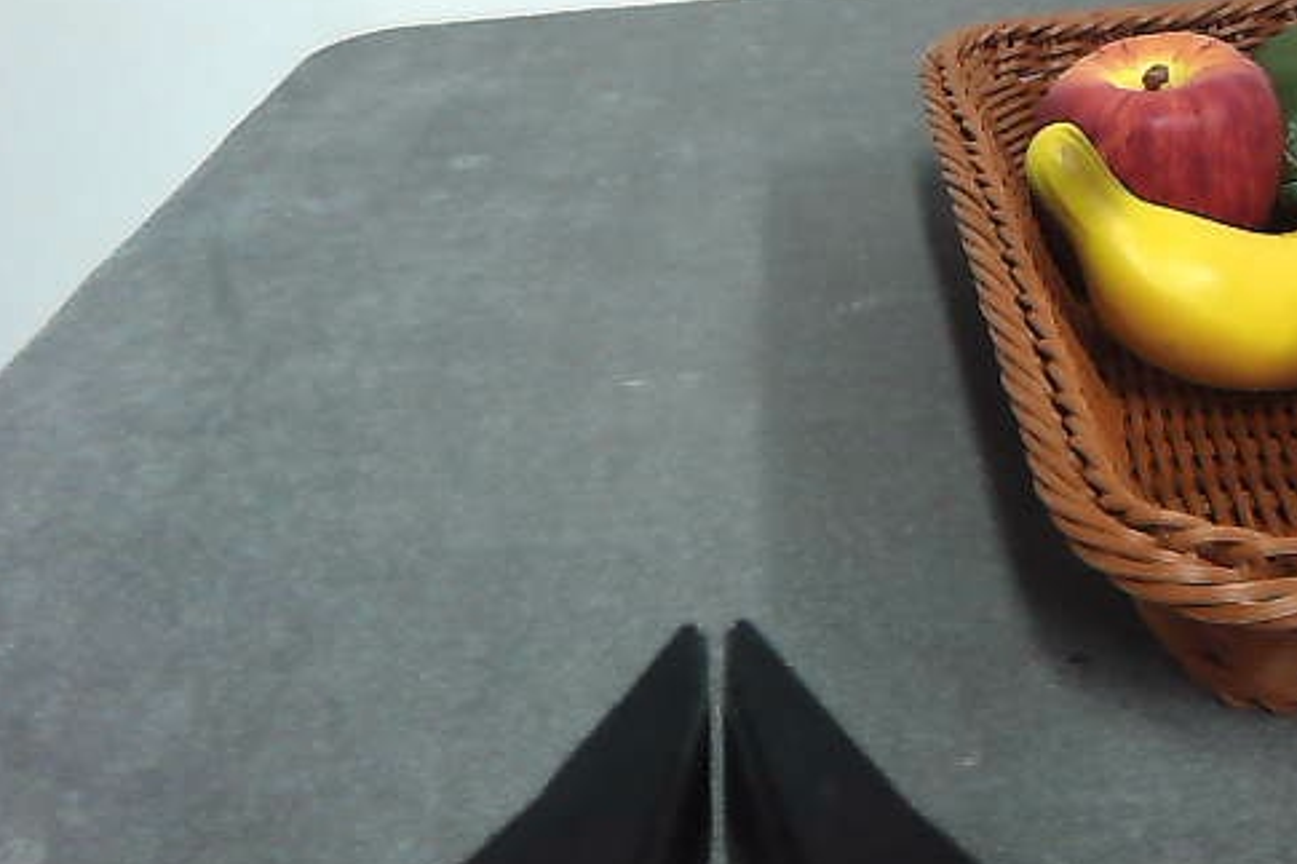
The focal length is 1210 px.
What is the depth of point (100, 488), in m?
0.359
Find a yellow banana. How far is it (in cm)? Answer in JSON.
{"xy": [1212, 300], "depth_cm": 29.2}
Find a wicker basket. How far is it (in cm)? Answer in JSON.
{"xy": [1282, 568], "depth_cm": 20.2}
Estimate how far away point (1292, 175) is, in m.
0.357
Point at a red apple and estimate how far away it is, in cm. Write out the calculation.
Location: (1175, 111)
Endpoints: (1058, 77), (1281, 152)
Apparent span = sqrt((1281 - 1058)^2 + (152 - 77)^2) = 235 px
Real span ≈ 6.4 cm
Distance from the camera = focal length * real span / apparent span = 1210 * 6.4 / 235 = 33.0 cm
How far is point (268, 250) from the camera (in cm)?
48.3
